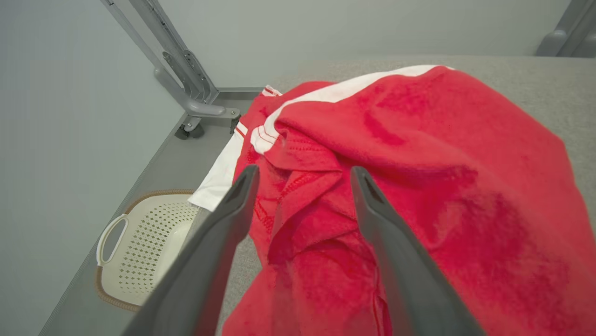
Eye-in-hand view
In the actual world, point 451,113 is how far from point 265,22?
62.6 centimeters.
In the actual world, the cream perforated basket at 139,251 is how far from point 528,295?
69.6 centimeters.
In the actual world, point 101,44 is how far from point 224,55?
33.3 centimeters.
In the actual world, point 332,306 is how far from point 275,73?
74.9 centimeters.
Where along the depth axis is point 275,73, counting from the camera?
76.4 centimeters.
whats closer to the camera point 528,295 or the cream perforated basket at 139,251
Point 528,295.
